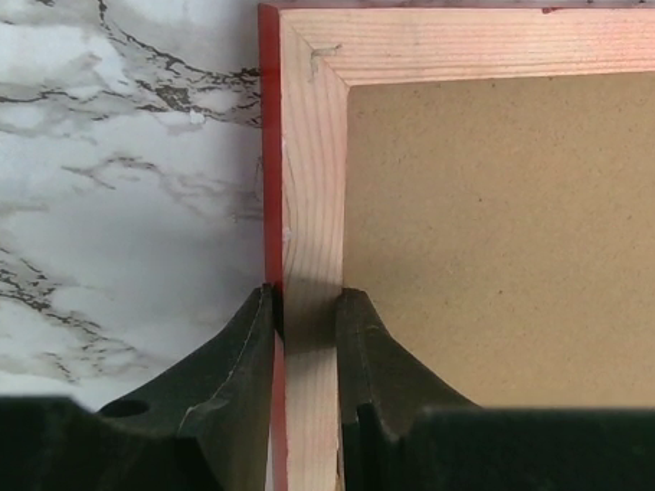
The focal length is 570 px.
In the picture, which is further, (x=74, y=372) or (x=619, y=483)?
(x=74, y=372)

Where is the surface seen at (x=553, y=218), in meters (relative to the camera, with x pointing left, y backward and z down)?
(-0.068, -0.168, -0.008)

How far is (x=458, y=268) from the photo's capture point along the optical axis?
6.49 inches

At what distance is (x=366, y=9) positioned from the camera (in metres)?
0.114

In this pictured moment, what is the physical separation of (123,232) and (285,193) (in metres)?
0.044

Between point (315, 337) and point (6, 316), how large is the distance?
81 mm

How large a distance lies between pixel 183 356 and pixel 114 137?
0.064 meters

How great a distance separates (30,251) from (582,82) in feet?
0.482

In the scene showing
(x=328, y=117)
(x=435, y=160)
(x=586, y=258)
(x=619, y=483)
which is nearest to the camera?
(x=619, y=483)

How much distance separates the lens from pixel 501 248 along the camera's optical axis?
16.7 cm

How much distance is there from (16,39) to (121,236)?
0.159 feet

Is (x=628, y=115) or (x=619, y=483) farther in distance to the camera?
(x=628, y=115)

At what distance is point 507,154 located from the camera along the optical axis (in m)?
0.153

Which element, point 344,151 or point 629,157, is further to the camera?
point 629,157

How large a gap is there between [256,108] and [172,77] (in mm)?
21

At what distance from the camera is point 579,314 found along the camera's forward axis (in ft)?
0.620

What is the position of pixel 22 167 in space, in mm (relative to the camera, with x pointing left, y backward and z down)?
(67, -124, -17)

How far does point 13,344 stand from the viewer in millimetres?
141

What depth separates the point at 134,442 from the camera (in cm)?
3.3

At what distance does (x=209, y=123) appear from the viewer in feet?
0.435

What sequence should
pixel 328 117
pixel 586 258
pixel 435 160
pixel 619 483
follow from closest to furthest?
pixel 619 483, pixel 328 117, pixel 435 160, pixel 586 258

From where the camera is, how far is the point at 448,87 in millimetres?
139

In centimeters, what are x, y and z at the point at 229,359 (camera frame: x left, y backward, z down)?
(1.7, -9.8, 1.9)
